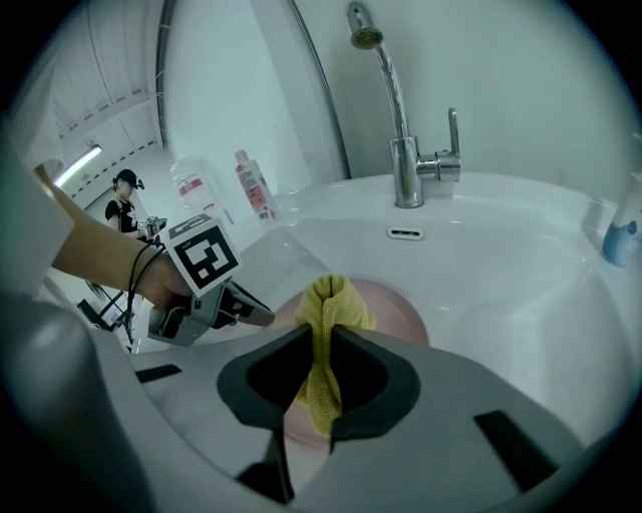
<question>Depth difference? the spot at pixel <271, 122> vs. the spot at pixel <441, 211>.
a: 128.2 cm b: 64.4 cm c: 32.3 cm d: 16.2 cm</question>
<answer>d</answer>
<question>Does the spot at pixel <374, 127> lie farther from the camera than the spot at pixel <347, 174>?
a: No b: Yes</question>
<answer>a</answer>
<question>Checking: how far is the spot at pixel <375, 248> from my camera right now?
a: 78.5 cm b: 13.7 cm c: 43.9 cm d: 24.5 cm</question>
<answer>d</answer>
